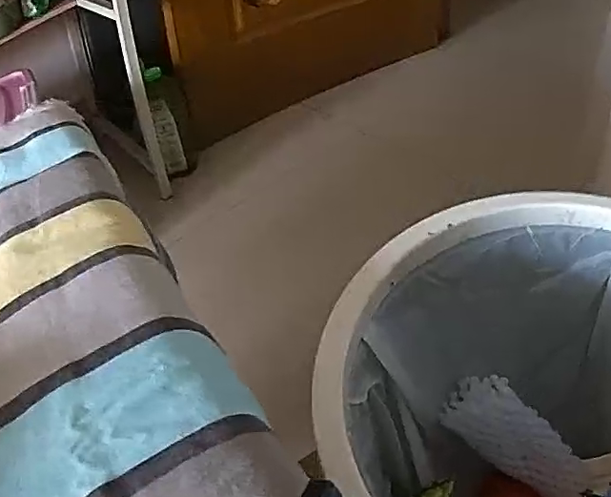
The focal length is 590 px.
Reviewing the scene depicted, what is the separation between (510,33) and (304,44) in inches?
29.85

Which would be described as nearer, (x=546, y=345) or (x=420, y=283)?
(x=420, y=283)

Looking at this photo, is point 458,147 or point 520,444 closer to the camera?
point 520,444

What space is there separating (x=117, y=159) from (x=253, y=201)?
38.8 centimetres

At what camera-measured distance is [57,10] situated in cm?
106.6

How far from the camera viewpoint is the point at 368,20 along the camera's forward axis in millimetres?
1386

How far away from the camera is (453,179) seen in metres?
1.105

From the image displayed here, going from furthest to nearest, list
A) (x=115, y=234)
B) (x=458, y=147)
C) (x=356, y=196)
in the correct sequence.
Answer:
(x=458, y=147)
(x=356, y=196)
(x=115, y=234)

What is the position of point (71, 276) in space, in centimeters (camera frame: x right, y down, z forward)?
(-9.8, 0.8, 23.2)

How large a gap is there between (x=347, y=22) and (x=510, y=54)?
0.520 meters

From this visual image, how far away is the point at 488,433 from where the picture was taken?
308 mm

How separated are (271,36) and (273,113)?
0.185 metres

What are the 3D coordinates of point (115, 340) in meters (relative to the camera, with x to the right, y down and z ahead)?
(-0.069, 0.030, 0.201)

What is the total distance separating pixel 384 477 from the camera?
11.01 inches

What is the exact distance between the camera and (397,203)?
106.4 centimetres

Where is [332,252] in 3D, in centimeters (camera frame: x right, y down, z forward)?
(4.5, 0.7, 98.9)

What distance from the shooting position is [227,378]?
192mm

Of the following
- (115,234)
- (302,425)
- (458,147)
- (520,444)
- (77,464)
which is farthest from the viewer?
(458,147)

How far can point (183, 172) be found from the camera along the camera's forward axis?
120.2 centimetres

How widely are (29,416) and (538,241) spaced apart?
0.257m

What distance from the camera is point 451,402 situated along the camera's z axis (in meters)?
0.310

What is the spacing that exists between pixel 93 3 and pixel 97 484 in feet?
3.494

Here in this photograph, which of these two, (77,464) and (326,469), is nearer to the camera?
(77,464)
